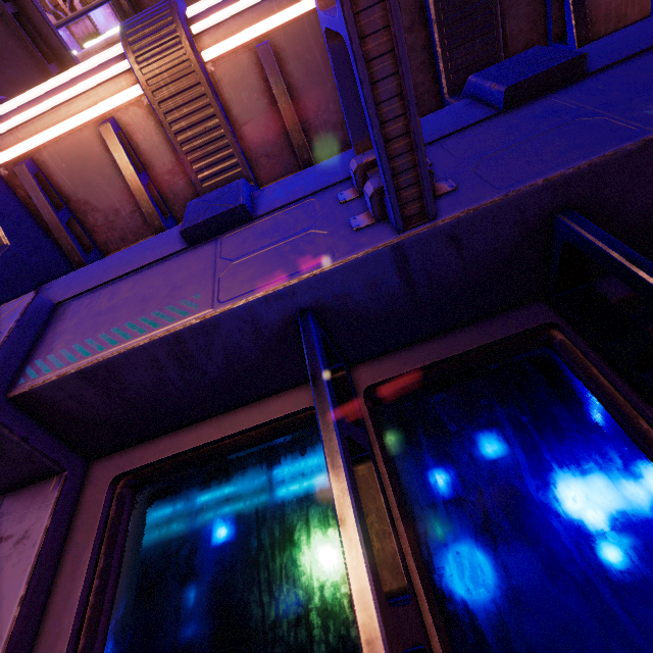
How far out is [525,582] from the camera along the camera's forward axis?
112 cm

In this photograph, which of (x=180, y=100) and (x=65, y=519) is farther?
(x=180, y=100)

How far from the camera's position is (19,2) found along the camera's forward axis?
4.30m

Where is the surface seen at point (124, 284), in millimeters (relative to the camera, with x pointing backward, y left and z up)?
(-1893, 1168, 245)

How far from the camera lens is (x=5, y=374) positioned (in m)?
1.60

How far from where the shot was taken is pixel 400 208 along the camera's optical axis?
4.35 feet

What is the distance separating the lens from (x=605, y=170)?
1.29 m

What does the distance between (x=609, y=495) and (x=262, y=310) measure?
151cm

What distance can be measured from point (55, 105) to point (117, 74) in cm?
48

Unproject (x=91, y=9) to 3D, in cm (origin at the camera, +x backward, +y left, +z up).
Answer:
(-721, 520, 700)

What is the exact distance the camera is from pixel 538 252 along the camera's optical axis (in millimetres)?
1442

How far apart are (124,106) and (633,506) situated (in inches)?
133

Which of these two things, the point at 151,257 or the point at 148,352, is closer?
the point at 148,352

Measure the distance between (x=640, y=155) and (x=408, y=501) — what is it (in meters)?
1.66

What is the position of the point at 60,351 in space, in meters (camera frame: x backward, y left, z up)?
(-1.66, 1.35, -0.13)

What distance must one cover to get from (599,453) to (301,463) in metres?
1.26

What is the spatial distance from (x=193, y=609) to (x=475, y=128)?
263cm

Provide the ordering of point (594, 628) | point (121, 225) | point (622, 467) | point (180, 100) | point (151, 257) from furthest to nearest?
point (121, 225) > point (180, 100) > point (151, 257) > point (622, 467) > point (594, 628)

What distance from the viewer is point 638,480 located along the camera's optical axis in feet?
3.89

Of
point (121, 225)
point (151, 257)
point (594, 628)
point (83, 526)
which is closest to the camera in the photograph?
point (594, 628)

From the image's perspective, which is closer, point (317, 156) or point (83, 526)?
point (83, 526)

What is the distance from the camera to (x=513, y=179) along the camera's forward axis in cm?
135

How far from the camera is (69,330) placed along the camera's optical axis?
1767 millimetres
